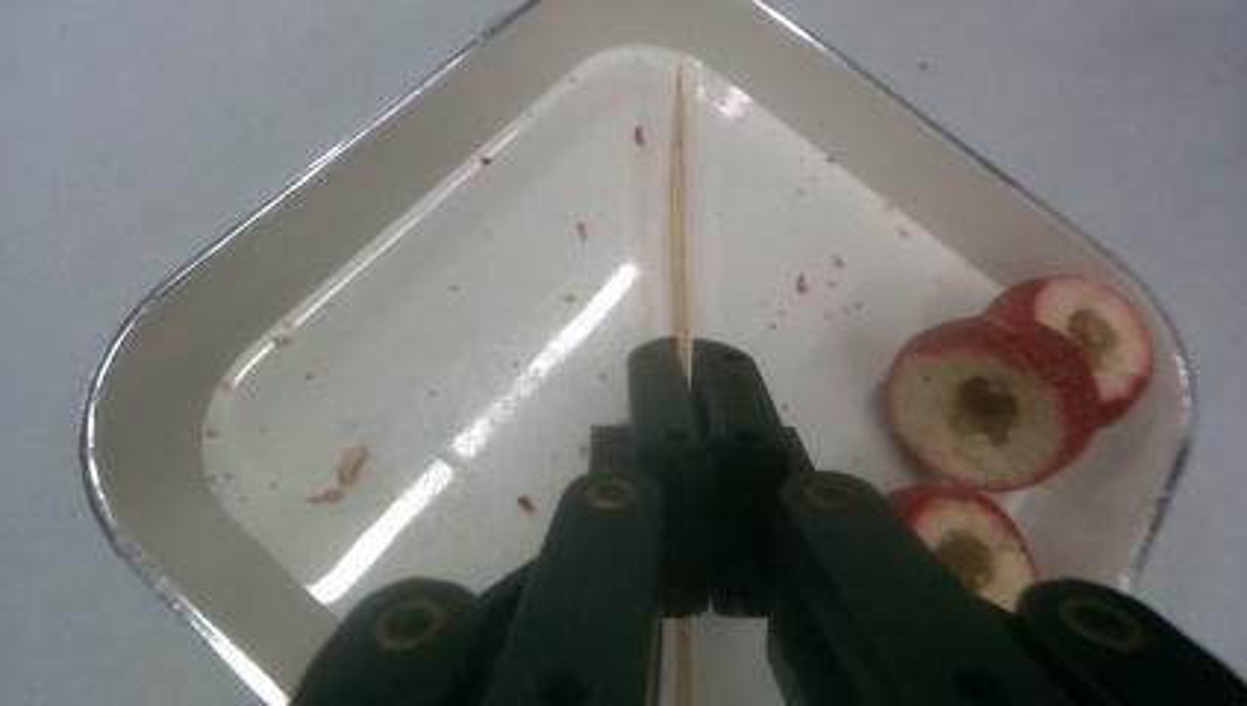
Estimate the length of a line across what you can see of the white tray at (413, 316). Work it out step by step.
Physical span ~ 18.0 cm
Edge pixels: (93, 395), (1110, 257)
Span in the image = sqrt((1110 - 93)**2 + (395 - 257)**2) = 1026 px
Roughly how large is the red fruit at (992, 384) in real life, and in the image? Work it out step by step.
Physical span ~ 3.0 cm
Edge pixels: (992, 319), (992, 489)
Span in the image = 489 - 319 = 170 px
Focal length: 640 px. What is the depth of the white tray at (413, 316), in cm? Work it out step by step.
Depth = focal length * physical span / span in the image = 640 * 18.0 / 1026 = 11.2 cm
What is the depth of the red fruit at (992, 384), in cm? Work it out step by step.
Depth = focal length * physical span / span in the image = 640 * 3.0 / 170 = 11.3 cm
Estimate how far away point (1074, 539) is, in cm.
11.8
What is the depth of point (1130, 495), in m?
0.115
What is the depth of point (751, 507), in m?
0.077
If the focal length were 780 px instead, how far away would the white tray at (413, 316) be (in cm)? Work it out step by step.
Depth = focal length * physical span / span in the image = 780 * 18.0 / 1026 = 13.7 cm
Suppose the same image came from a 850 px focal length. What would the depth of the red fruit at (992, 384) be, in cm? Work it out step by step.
Depth = focal length * physical span / span in the image = 850 * 3.0 / 170 = 15.0 cm
